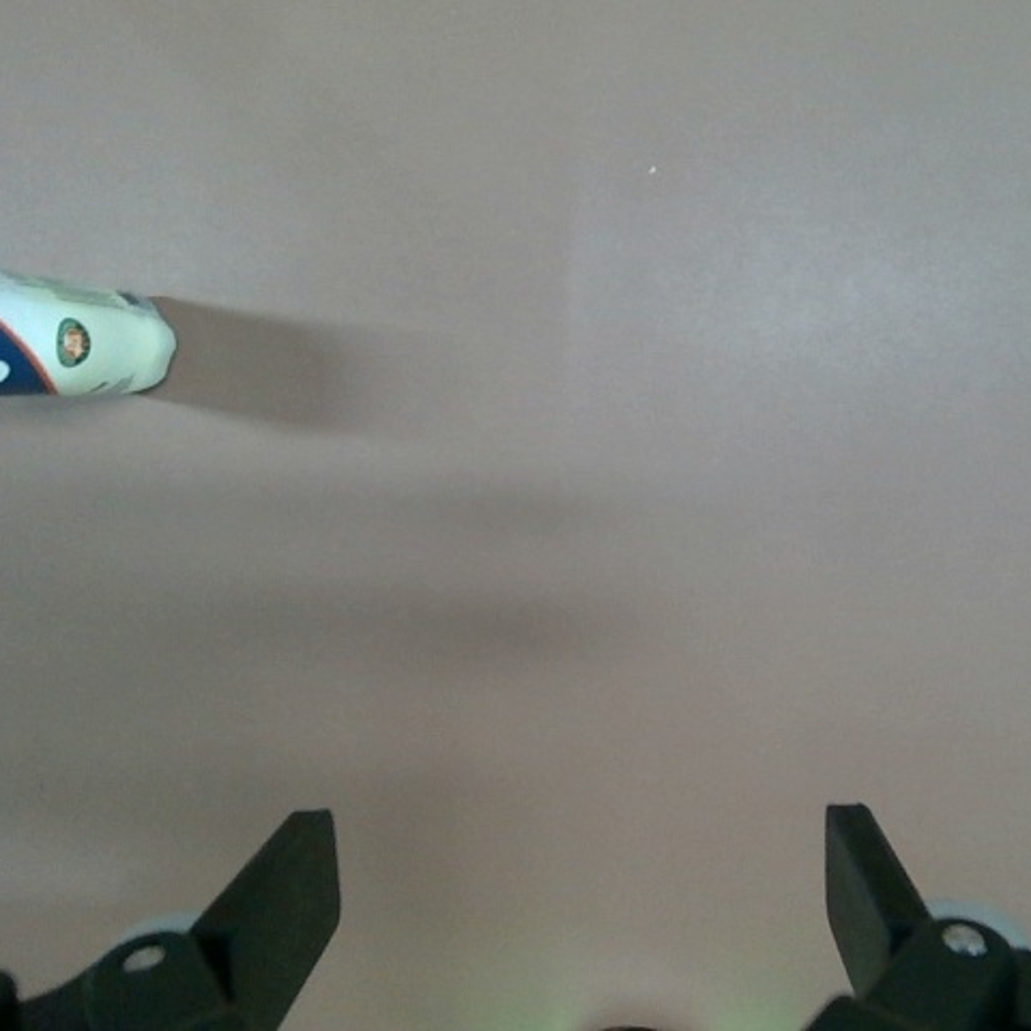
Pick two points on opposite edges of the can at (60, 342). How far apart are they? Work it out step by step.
Real span: about 6.7 cm
Opposite edges: (60, 282), (60, 394)
Span in pixels = 394 - 282 = 112 px
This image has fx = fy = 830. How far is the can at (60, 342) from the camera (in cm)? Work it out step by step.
Distance = focal length * real span / span in pixels = 830 * 6.7 / 112 = 49.7 cm
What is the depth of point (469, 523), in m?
0.63
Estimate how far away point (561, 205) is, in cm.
58.5
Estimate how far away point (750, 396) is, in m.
0.60
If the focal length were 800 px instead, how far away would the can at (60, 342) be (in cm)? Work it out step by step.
Distance = focal length * real span / span in pixels = 800 * 6.7 / 112 = 47.9 cm
